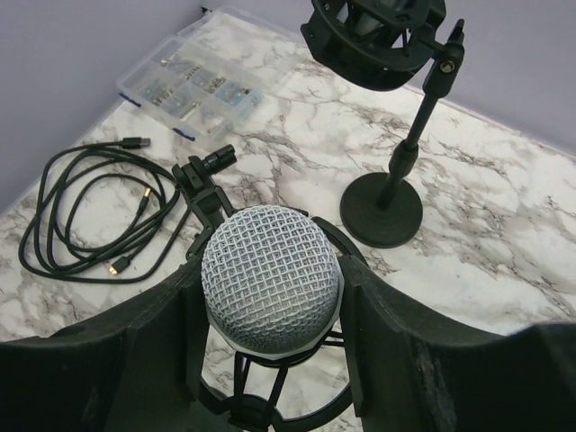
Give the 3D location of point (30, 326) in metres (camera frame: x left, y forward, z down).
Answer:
(0.329, 0.441, 0.137)

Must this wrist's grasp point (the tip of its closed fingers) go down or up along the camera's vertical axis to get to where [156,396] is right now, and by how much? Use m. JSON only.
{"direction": "down", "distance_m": 0.022}

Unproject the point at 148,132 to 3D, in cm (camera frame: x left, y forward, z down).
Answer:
(22.4, 55.8, -13.5)

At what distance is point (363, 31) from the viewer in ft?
0.702

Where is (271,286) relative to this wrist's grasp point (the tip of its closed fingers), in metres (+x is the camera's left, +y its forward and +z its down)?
(-0.001, -0.050, 0.000)

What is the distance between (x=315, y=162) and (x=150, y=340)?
460 millimetres

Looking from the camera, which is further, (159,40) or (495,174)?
(159,40)

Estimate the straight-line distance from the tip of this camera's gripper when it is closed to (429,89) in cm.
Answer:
20.3

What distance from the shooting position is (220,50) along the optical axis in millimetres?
626

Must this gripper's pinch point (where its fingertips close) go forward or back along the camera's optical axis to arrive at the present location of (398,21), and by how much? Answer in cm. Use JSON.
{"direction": "forward", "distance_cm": 5.8}

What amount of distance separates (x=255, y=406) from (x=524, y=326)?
0.407 metres

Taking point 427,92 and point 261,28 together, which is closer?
point 427,92

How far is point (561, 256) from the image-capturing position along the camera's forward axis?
44.7 cm

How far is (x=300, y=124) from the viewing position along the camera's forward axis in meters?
0.551

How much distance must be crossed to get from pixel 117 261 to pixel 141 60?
1.101ft

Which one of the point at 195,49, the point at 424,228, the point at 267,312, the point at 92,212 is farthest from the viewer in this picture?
the point at 195,49

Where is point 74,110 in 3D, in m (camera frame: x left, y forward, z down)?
(0.351, 0.568, -0.175)

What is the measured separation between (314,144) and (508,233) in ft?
0.963

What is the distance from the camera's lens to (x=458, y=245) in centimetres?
45.9

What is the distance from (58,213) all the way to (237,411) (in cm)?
48.4

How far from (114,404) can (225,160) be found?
14.1 centimetres

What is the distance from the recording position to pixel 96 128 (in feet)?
1.893

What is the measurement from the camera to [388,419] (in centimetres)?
7.6

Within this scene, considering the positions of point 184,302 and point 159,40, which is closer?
point 184,302

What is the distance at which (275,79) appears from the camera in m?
0.592

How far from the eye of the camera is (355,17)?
0.211 m

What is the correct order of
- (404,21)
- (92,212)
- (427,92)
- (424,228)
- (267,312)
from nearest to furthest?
(267,312), (404,21), (427,92), (424,228), (92,212)
